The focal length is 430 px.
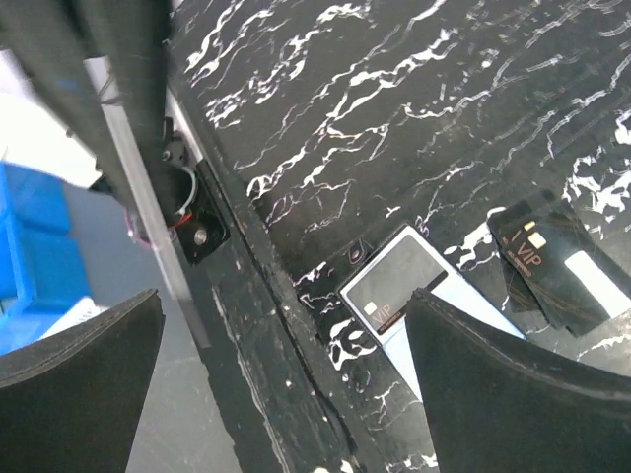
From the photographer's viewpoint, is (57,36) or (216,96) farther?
(216,96)

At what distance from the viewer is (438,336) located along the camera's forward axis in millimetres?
119

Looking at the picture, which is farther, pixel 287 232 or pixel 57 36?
pixel 287 232

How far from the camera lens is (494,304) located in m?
0.37

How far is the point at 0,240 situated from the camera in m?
0.60

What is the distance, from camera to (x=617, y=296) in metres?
0.32

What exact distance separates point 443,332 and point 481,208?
302mm

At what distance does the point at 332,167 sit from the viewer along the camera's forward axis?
1.551 feet

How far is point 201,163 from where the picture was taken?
22.61 inches

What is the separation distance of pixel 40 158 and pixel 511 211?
0.43 m

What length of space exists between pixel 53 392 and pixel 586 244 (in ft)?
1.19

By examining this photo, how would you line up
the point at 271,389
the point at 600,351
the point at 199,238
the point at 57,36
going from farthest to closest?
the point at 199,238 → the point at 271,389 → the point at 600,351 → the point at 57,36

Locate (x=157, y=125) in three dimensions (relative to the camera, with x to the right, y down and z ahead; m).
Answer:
(-0.047, -0.033, 0.123)

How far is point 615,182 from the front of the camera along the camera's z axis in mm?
347

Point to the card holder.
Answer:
[421, 286]

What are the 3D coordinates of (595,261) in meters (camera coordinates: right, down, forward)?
(0.208, 0.019, 0.329)

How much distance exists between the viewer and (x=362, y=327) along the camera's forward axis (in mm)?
420

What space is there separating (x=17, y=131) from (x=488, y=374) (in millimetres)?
435
